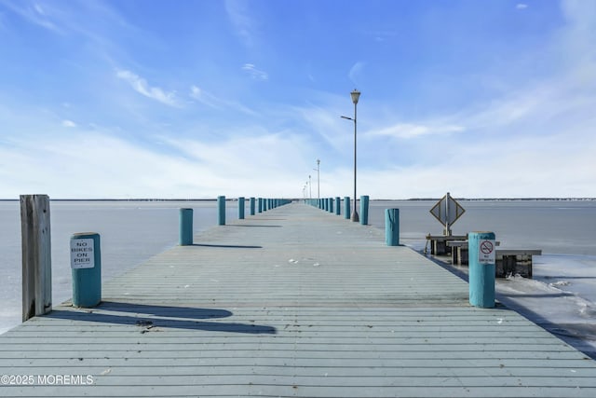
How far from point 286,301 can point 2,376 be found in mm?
3153

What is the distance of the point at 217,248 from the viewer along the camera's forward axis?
10.5m

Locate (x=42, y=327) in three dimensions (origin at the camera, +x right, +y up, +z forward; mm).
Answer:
(-2837, -1426, 4598)

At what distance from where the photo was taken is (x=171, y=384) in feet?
11.1

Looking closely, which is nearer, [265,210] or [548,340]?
[548,340]

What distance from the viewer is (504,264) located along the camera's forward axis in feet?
38.4

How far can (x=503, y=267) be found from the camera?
1170cm

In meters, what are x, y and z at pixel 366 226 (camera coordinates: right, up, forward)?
(2.98, -1.17, 18.02)

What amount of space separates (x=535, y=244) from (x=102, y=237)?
2286cm

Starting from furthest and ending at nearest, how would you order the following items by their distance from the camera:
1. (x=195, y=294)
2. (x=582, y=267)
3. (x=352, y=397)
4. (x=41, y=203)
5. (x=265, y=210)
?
1. (x=265, y=210)
2. (x=582, y=267)
3. (x=195, y=294)
4. (x=41, y=203)
5. (x=352, y=397)

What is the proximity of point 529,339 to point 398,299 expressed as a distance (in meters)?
1.77

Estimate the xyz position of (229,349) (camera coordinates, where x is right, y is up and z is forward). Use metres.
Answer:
(-0.66, -1.45, 3.99)

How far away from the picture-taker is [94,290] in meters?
5.32

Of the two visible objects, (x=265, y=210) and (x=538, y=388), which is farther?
(x=265, y=210)

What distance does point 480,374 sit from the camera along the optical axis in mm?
3588

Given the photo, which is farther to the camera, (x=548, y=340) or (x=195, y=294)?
(x=195, y=294)

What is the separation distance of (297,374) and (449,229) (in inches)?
447

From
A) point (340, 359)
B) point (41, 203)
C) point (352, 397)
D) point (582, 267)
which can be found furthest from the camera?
point (582, 267)

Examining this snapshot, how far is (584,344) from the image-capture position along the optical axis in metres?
5.91

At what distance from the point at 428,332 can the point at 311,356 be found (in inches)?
57.2

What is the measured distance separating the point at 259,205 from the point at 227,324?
29.7m

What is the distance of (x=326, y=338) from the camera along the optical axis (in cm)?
429

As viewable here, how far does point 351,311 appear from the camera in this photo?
5180mm
